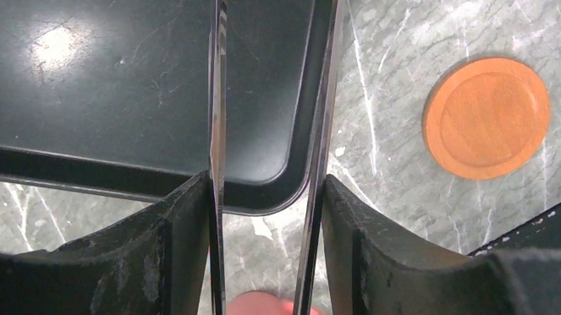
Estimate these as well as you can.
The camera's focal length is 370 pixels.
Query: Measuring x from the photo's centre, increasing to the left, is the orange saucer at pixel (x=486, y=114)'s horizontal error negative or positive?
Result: negative
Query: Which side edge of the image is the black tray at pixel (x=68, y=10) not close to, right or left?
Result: right
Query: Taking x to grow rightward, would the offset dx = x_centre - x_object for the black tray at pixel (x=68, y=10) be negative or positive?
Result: positive
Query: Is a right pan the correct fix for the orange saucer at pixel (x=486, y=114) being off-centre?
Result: yes
